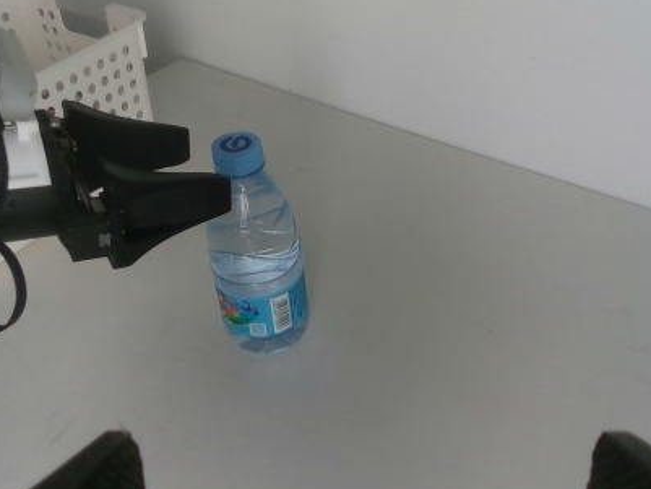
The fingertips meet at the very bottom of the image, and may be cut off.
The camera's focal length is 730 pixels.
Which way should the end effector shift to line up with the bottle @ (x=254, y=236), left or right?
left
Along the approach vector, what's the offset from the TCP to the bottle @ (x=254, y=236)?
35.0 centimeters
